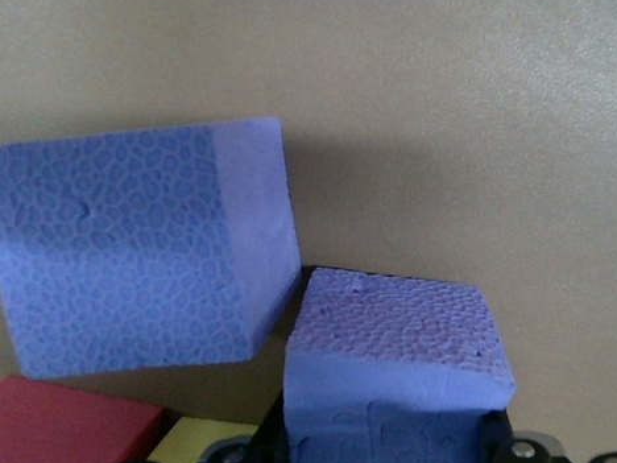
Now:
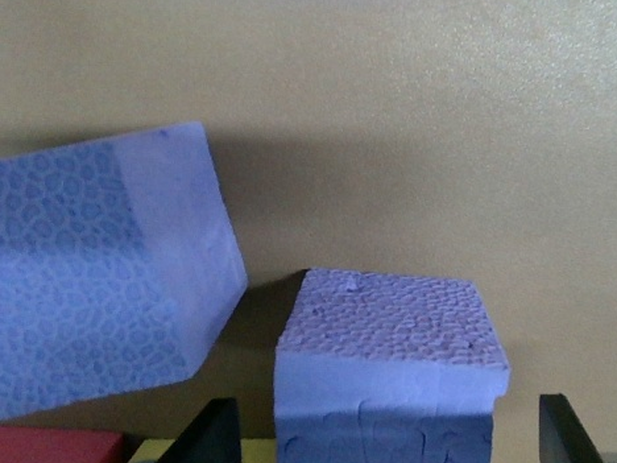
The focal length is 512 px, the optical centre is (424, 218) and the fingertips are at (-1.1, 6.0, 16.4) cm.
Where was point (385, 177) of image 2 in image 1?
[446, 190]
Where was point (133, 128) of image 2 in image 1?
[215, 118]
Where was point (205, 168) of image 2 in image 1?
[278, 162]
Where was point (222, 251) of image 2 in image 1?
[284, 242]
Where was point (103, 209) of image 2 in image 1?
[194, 188]
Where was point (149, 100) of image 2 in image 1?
[234, 94]
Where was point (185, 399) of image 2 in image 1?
[225, 382]
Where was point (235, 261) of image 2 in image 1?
[293, 254]
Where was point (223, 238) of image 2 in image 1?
[285, 230]
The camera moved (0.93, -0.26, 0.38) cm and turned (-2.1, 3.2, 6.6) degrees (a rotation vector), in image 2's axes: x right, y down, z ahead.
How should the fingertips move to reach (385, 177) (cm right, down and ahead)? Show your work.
Same point in image 1: (446, 190)
Lens distortion: small
Corrected for the turn = (446, 190) rotated by (2.1, -3.2, -6.6) degrees = (413, 170)
Parallax in x = 413 - 385 = 28 px
Pixels from centre = 413 - 424 = -11 px
Depth = (focal length × move right - pixels from centre × move ahead) / parallax = (512 × 0.93 - (-11) × 0.38) / 28 = (476.16 - (-4.18)) / 28 = 480.34 / 28 = 17.2 cm
Right of the camera = (x - centre x) × depth / focal length = (385 - 424) × 17.2 / 512 = -1.3 cm
Down from the camera = (y - centre y) × depth / focal length = (177 - 218) × 17.2 / 512 = -1.4 cm
From the fingertips = (right, down, depth) - fingertips = (-1.3, -1.4, 17.2) - (-1.1, 6.0, 16.4) = (-0.2, -7.4, 0.8) cm
Is that point where the fingertips would close? no
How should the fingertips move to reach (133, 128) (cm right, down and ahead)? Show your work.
Same point in image 1: (215, 118)
Lens distortion: small
Corrected for the turn = (215, 118) rotated by (2.1, -3.2, -6.6) degrees = (168, 123)
Parallax in x = 168 - 133 = 35 px
Pixels from centre = 168 - 424 = -256 px
Depth = (focal length × move right - pixels from centre × move ahead) / parallax = (512 × 0.93 - (-256) × 0.38) / 35 = (476.16 - (-97.28)) / 35 = 573.44 / 35 = 16.4 cm
Right of the camera = (x - centre x) × depth / focal length = (133 - 424) × 16.4 / 512 = -9.3 cm
Down from the camera = (y - centre y) × depth / focal length = (128 - 218) × 16.4 / 512 = -2.9 cm
From the fingertips = (right, down, depth) - fingertips = (-9.3, -2.9, 16.4) - (-1.1, 6.0, 16.4) = (-8.2, -8.9, 0.0) cm
Is that point where the fingertips would close? no
